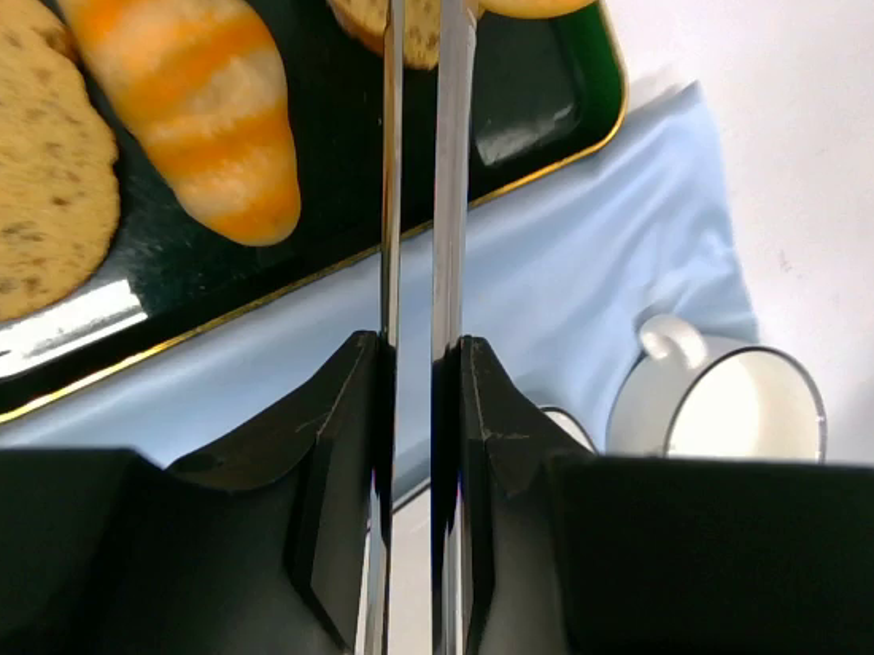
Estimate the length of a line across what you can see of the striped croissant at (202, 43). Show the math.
Real size ≈ 5.9 cm
Edges: (114, 106), (252, 9)
Apparent size = √((252 - 114)² + (106 - 9)²) = 169 px
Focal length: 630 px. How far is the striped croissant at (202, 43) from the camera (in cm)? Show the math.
Distance = focal length · real size / apparent size = 630 · 5.9 / 169 = 22.0 cm
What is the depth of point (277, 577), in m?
0.065
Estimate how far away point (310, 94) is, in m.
0.258
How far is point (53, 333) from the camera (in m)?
0.226
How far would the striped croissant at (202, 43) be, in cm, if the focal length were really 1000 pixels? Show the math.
Distance = focal length · real size / apparent size = 1000 · 5.9 / 169 = 34.9 cm
